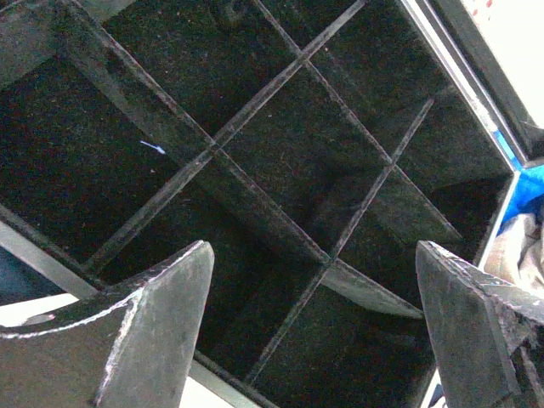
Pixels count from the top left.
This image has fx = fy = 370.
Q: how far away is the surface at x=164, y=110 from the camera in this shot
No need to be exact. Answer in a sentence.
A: The distance between the camera and the surface at x=164, y=110 comes out to 174 mm.
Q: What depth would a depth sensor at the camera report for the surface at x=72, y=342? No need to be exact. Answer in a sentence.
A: From where the picture was taken, the surface at x=72, y=342 is about 68 mm away.
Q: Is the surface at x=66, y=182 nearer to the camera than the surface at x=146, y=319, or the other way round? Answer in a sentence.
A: Between the surface at x=146, y=319 and the surface at x=66, y=182, the lens is nearest to the surface at x=146, y=319.
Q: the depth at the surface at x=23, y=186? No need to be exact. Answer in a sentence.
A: The surface at x=23, y=186 lies at roughly 187 mm from the camera.
